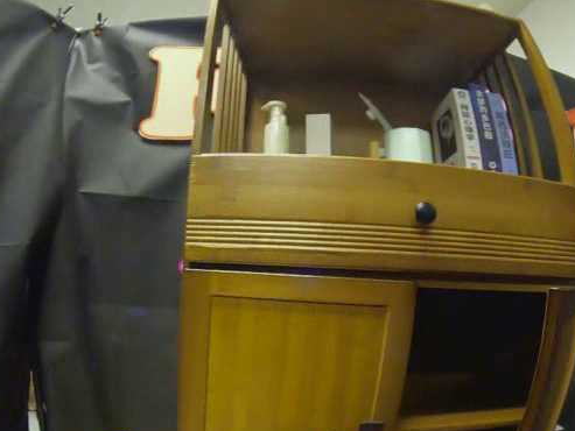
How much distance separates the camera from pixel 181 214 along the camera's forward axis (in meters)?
0.87

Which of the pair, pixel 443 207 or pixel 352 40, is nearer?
pixel 443 207

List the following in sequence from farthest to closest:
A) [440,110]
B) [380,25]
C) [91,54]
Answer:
[91,54] > [440,110] > [380,25]

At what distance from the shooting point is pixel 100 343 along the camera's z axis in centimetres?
75.5

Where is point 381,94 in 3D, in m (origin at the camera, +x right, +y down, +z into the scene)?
(0.236, -0.339, 0.857)

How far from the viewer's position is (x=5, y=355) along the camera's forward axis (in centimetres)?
52.3

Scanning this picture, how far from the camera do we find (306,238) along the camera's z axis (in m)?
0.42

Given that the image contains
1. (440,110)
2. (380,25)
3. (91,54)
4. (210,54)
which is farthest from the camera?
(91,54)

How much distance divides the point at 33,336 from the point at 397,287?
2.479 ft

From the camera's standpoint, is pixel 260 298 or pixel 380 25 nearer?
pixel 260 298

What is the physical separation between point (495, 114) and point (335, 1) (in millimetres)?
382

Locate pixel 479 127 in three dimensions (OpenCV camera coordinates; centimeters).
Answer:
(37.0, -20.2, 63.4)

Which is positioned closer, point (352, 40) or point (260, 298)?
point (260, 298)

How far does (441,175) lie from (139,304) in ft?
2.34

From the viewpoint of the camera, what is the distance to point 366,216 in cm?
42.9

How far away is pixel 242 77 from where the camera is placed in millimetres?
796

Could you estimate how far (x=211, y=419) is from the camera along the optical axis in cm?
38.4

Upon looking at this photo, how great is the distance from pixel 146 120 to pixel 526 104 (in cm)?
89.3

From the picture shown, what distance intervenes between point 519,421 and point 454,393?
0.15 metres

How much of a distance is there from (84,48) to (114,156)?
1.473ft

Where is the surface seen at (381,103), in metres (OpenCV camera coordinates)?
(0.233, -0.313, 0.853)

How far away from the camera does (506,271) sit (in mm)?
414

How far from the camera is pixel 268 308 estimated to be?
1.338 ft
